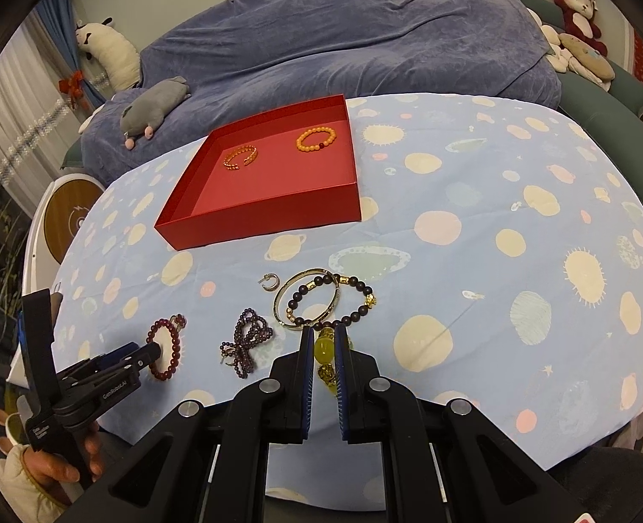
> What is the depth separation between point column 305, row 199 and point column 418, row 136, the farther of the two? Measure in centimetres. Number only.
9
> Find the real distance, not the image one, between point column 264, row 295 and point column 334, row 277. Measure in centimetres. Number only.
7
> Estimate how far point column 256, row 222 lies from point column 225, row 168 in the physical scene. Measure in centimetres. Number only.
19
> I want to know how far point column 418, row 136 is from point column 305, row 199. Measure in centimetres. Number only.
22
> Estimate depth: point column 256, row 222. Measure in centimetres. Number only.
27
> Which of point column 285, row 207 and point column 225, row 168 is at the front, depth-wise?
point column 285, row 207
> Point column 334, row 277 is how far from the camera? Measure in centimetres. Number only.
23
